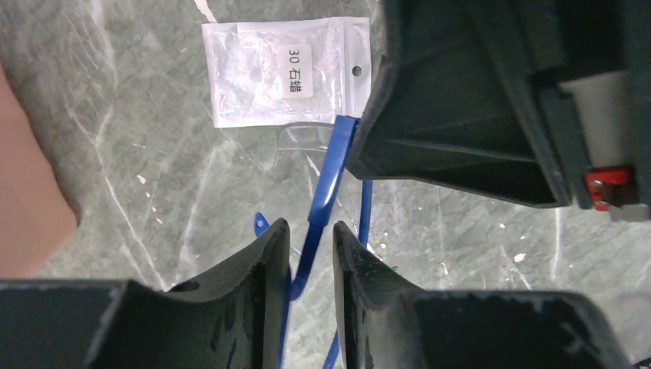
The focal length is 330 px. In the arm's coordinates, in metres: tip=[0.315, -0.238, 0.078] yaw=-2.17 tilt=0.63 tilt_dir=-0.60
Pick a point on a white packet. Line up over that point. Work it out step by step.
White packet: pixel (285, 73)
Where the gripper would land: (311, 225)
Offset right in the image ≈ -0.018 m
Offset up in the image ≈ 0.069 m
Image right, in the arm's axes = (cos(yaw), sin(yaw)) = (cos(-2.17), sin(-2.17)) = (-0.564, -0.826)
Image up, in the arm's axes = (-sin(yaw), cos(yaw)) = (0.826, -0.564)
Move = offset right * image right + offset up * image up = -0.018 * (-0.564, -0.826) + 0.069 * (0.826, -0.564) = (0.067, -0.024) m
Goal = tip + move = (0.315, -0.238) + (0.067, -0.024) = (0.382, -0.262) m
Distance to move = sqrt(0.067^2 + (-0.024)^2) = 0.071 m
Lined up already (within 0.02 m)? 0.071 >= 0.02, so no
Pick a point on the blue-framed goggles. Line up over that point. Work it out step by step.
Blue-framed goggles: pixel (322, 193)
Where the gripper would land: (311, 225)
Offset right in the image ≈ 0.006 m
Offset up in the image ≈ 0.020 m
Image right, in the arm's axes = (cos(yaw), sin(yaw)) = (cos(-2.17), sin(-2.17)) = (-0.564, -0.826)
Image up, in the arm's axes = (-sin(yaw), cos(yaw)) = (0.826, -0.564)
Move = offset right * image right + offset up * image up = 0.006 * (-0.564, -0.826) + 0.020 * (0.826, -0.564) = (0.013, -0.016) m
Goal = tip + move = (0.315, -0.238) + (0.013, -0.016) = (0.328, -0.254) m
Distance to move = sqrt(0.013^2 + (-0.016)^2) = 0.021 m
Lined up already (within 0.02 m)? 0.021 >= 0.02, so no
